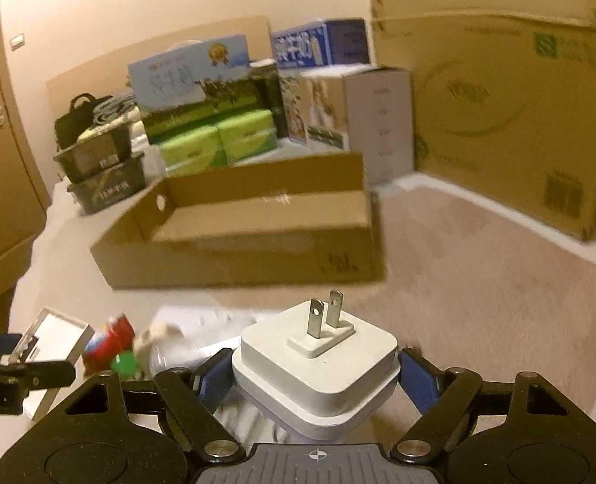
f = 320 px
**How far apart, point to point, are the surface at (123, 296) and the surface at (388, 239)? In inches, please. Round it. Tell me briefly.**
Somewhere around 13 inches.

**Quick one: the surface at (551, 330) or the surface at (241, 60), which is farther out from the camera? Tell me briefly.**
It would be the surface at (241, 60).

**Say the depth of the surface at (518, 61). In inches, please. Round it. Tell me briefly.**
Depth: 11 inches.

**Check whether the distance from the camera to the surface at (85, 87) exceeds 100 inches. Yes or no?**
No

